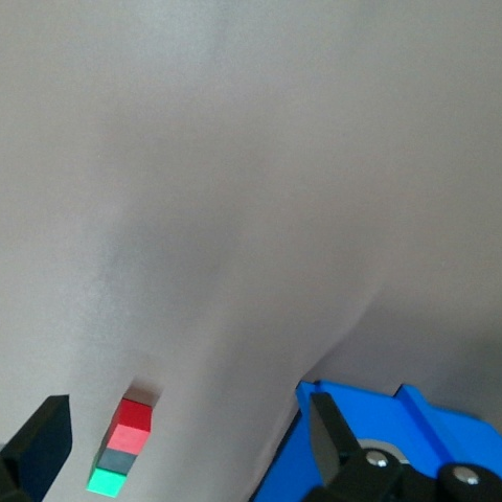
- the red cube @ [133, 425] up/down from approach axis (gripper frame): 142 mm down
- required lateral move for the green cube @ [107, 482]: left
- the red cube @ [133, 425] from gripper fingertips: 279 mm
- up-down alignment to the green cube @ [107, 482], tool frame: 217 mm down
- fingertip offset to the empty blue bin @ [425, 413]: 228 mm right, 134 mm down, 234 mm forward
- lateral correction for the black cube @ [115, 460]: left
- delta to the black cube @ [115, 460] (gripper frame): 93 mm left, 187 mm down, 238 mm forward
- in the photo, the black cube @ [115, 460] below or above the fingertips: below
